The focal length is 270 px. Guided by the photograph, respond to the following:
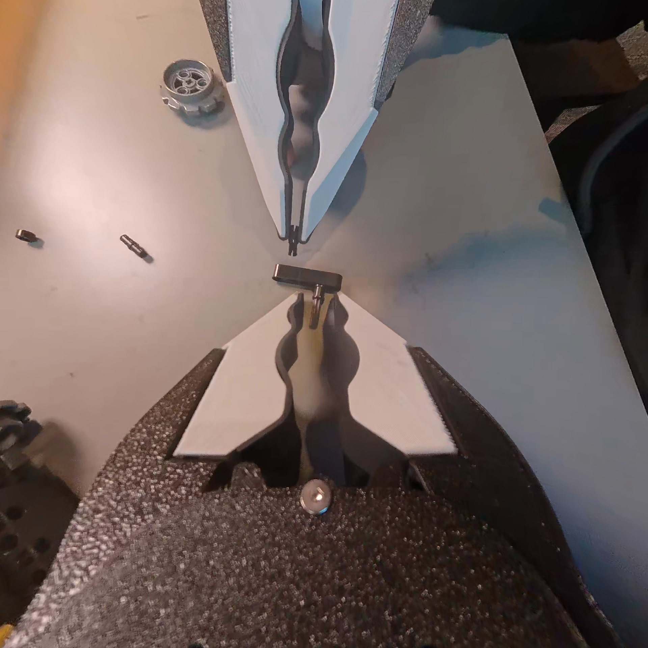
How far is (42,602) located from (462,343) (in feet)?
0.561

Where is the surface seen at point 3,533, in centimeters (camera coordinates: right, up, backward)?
(-11.3, -7.4, -9.6)

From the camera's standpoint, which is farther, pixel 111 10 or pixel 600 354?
pixel 111 10

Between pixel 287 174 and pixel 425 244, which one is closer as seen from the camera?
pixel 287 174

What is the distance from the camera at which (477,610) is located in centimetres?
4.0

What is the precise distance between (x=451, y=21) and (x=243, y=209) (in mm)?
231

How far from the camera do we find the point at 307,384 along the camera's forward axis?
0.146 metres

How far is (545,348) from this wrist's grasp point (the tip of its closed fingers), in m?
0.132

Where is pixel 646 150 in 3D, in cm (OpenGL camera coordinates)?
(18.9, 10.1, -15.9)

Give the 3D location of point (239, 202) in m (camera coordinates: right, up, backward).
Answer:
(-0.053, 0.076, -0.169)

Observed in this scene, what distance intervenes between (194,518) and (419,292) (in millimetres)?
148

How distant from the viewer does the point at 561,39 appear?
0.228 metres

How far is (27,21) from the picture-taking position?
192 millimetres

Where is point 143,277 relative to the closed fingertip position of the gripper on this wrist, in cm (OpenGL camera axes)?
(-10.2, 1.2, -0.1)

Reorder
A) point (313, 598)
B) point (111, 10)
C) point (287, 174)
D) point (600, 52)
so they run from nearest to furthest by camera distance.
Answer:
point (313, 598) → point (287, 174) → point (111, 10) → point (600, 52)

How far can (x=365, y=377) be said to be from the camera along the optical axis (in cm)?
8.5

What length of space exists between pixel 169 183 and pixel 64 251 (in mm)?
70

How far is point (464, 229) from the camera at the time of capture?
17.3 centimetres

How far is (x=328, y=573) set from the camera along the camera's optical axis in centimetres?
4.3

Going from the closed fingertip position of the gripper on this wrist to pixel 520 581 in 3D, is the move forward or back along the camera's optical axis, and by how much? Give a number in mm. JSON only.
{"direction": "back", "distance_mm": 110}

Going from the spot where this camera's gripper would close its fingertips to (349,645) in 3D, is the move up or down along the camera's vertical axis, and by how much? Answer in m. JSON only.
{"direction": "down", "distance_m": 0.058}

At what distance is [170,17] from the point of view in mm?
201

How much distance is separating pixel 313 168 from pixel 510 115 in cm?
17.5

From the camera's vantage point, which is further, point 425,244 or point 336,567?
point 425,244

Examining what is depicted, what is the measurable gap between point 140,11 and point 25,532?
0.323m

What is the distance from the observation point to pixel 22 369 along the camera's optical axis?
0.139 m

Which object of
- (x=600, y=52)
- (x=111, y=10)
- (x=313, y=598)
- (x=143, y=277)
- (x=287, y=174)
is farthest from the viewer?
(x=600, y=52)
